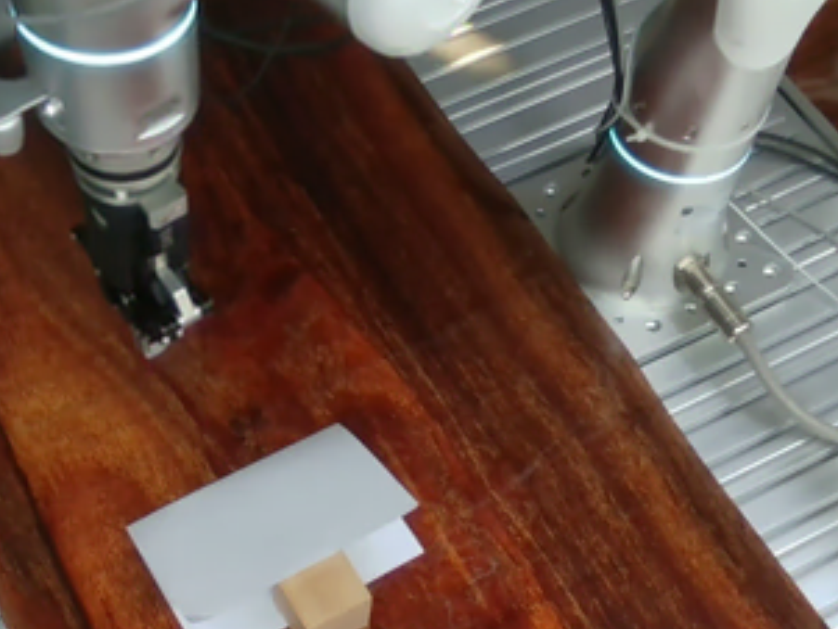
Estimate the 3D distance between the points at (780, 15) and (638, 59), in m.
0.131
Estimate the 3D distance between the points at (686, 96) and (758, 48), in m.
0.069
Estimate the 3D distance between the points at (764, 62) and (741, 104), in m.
0.042
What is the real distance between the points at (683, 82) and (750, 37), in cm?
7.0
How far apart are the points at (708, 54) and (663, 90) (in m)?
0.055
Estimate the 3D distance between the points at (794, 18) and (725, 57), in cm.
5.4
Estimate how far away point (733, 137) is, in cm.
103.8
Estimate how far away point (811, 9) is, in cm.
93.8
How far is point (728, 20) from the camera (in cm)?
91.8
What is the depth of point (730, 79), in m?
0.975
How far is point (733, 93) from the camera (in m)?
0.989
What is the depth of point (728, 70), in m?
0.967
